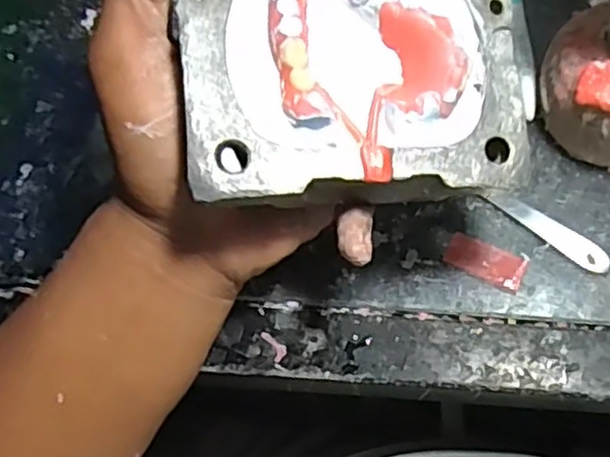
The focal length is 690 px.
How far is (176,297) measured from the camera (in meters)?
0.285

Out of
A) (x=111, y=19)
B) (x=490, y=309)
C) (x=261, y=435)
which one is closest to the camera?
(x=111, y=19)

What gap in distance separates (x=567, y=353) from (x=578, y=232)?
0.063 meters

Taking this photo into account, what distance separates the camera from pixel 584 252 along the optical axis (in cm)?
31.8

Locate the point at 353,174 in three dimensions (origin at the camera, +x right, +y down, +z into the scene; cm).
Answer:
(2.0, -1.9, 25.7)

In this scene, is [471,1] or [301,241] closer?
[471,1]

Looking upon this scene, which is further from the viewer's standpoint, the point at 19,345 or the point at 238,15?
the point at 19,345

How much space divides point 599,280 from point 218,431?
275mm

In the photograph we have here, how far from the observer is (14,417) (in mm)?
284

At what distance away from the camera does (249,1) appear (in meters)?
0.261

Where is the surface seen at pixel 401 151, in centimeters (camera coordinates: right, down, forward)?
(3.7, -2.8, 25.6)

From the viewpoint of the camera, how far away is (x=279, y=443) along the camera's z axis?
0.451 meters

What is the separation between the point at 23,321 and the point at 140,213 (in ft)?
0.216

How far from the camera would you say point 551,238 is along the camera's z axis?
0.325 meters

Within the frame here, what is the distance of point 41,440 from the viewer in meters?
0.288

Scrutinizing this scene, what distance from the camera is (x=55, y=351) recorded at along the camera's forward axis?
28.2 centimetres

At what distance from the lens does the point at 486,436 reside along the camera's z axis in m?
0.396

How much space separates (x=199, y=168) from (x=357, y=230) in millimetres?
62

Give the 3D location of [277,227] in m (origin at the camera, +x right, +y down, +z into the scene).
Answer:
(-0.009, 0.001, 0.292)

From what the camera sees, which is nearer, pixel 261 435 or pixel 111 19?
pixel 111 19

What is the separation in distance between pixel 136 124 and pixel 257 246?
2.61 inches

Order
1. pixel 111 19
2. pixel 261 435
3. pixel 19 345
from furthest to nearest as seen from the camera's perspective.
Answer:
pixel 261 435 > pixel 19 345 > pixel 111 19
